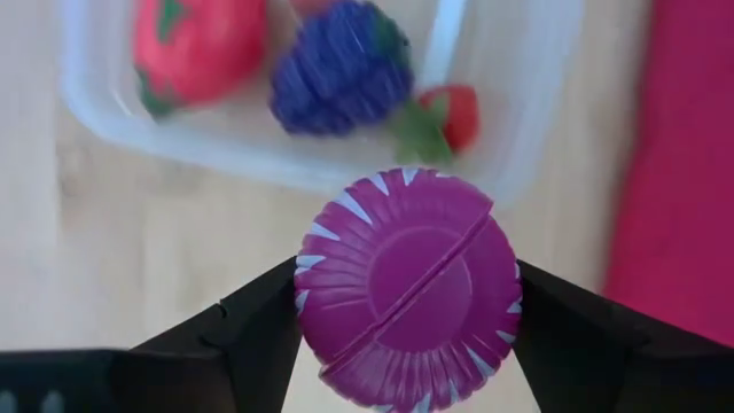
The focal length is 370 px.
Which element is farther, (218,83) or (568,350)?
(218,83)

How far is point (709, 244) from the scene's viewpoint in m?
0.177

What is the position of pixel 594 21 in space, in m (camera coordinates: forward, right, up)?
(0.170, 0.104, 0.088)

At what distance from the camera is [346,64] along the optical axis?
13.4 cm

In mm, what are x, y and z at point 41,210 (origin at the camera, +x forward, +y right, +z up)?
(197, -176, 0)

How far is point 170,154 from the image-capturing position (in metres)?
0.190

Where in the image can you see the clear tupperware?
[505,127]

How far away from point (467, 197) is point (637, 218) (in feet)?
0.467

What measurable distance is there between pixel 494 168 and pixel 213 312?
15.0cm

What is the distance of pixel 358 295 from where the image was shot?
0.078 meters

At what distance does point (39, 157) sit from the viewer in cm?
19.3

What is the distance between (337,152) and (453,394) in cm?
13.2

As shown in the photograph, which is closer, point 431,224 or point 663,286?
point 431,224

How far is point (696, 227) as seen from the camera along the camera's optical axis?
17.6 cm

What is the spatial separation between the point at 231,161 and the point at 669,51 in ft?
0.700

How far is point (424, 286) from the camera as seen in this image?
78 millimetres

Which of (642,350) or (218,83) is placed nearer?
(642,350)

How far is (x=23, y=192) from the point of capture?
196 millimetres
